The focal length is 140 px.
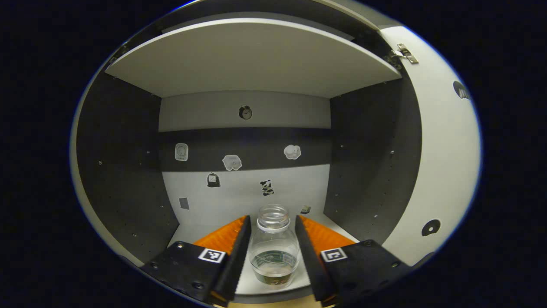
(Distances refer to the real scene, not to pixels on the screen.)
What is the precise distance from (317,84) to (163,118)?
0.385 metres

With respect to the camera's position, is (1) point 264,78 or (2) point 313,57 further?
(1) point 264,78

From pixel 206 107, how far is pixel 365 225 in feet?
1.588

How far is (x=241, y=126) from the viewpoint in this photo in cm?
31.3

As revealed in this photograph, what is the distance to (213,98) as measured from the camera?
0.287 metres

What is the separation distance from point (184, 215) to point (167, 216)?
0.203 ft

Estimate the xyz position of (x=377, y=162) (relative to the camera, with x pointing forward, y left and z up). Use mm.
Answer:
(218, -205, -18)

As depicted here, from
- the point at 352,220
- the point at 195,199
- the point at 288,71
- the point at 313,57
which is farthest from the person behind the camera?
the point at 195,199

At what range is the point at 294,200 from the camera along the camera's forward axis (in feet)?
1.211

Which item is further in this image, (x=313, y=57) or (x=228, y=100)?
(x=228, y=100)

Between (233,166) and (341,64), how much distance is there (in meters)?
0.328

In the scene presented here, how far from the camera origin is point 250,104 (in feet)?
1.012

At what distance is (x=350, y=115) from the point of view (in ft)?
0.952

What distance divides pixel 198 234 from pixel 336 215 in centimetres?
39.6

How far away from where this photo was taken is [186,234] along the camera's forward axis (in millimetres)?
265

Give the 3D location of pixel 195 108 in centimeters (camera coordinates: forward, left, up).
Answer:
(28.2, 18.9, 12.5)

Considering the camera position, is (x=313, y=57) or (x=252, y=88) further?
(x=252, y=88)

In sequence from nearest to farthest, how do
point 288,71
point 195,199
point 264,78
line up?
point 288,71
point 264,78
point 195,199

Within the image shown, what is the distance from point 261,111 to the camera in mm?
317

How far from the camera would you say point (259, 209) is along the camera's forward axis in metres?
0.352

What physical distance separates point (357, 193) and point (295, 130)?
0.233 metres

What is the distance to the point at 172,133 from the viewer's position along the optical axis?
0.277 meters

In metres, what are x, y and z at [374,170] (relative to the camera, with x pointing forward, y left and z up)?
(0.224, -0.205, -0.037)
